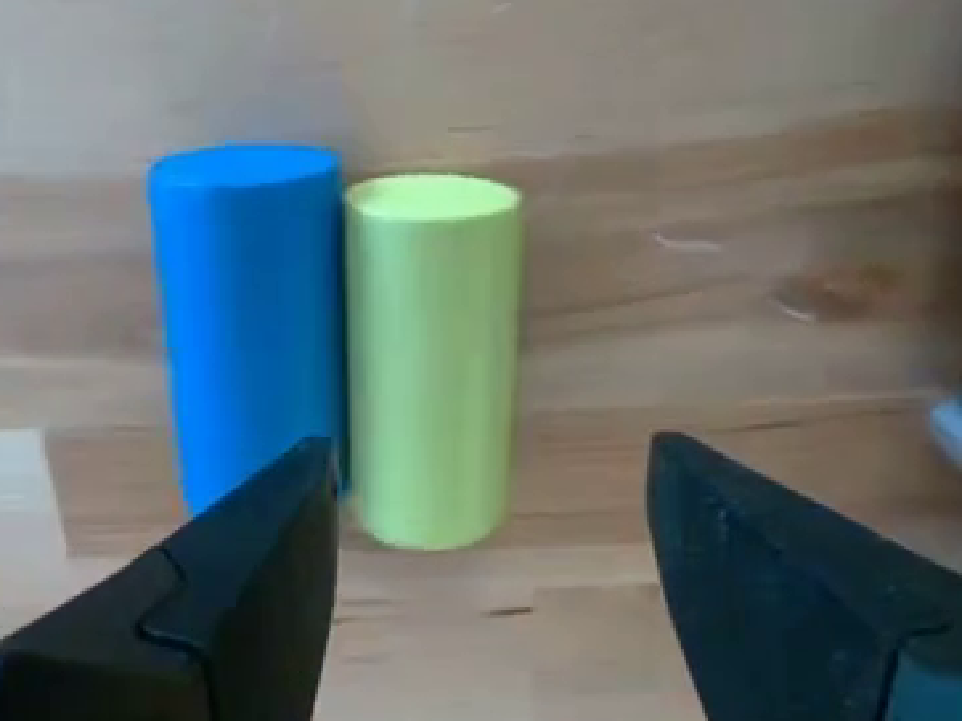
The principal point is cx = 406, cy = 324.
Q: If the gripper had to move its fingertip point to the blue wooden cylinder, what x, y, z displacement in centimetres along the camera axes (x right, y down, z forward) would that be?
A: (-3.7, -3.7, 1.9)
